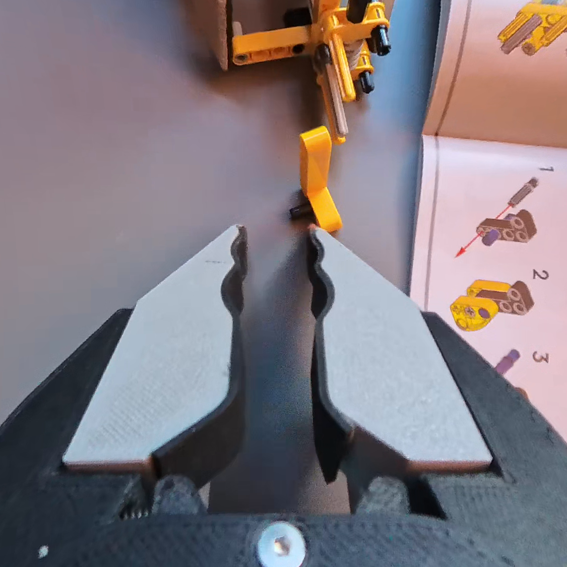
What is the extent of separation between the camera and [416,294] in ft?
0.487

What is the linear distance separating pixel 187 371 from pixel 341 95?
105 millimetres

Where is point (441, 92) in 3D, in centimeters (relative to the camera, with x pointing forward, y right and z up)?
(14.8, 5.8, 7.1)

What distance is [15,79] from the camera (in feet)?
0.577

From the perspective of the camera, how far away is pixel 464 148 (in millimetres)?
157

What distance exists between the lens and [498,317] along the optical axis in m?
0.146

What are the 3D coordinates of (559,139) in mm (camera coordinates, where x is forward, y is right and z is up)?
(155, 106, 56)

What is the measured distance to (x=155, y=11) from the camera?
0.180 m

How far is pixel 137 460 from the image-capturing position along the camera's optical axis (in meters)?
0.064

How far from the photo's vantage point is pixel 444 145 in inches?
6.17

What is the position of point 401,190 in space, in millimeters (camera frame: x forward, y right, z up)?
(159, 46, 37)

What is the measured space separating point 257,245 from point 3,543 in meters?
0.117

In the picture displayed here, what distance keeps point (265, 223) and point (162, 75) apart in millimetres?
83

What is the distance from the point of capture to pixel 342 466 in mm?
76

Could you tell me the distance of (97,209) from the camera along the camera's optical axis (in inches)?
6.39
